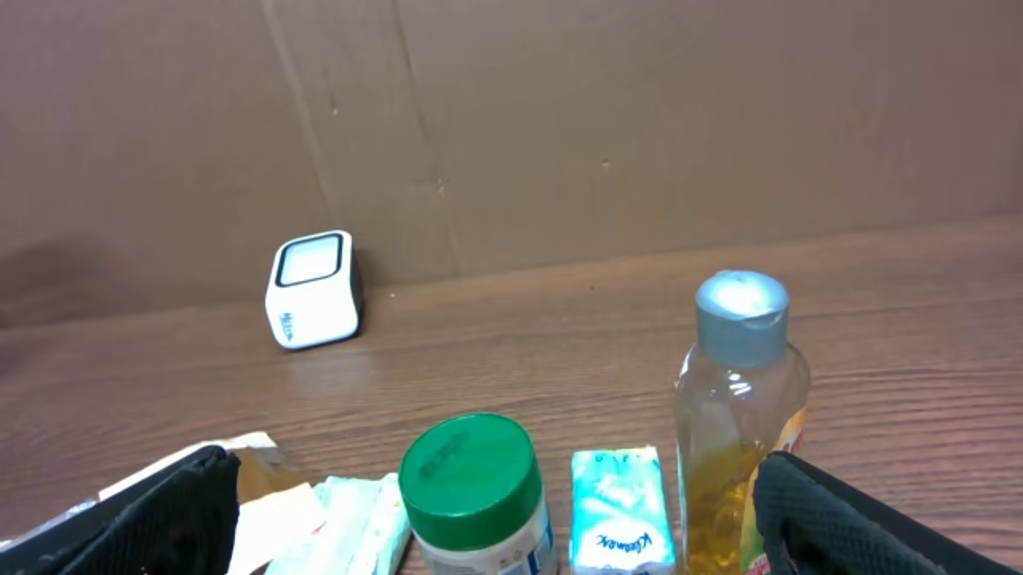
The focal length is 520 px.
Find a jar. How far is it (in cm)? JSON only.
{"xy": [470, 484], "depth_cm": 22.8}
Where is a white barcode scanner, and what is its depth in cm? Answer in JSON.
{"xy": [314, 289], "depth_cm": 53.0}
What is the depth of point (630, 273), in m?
0.571
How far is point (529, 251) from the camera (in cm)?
63.2
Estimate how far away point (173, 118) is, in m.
0.614
